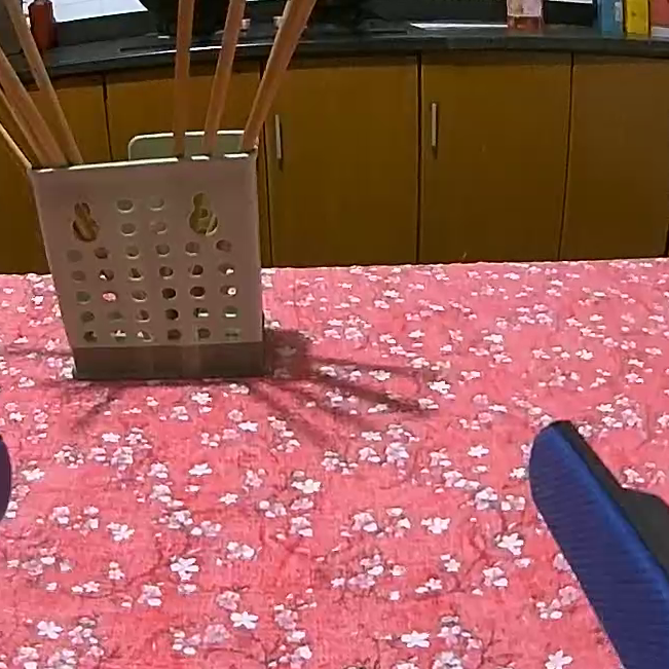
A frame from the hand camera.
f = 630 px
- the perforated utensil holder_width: 12.7 centimeters.
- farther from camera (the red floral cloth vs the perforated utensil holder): The perforated utensil holder.
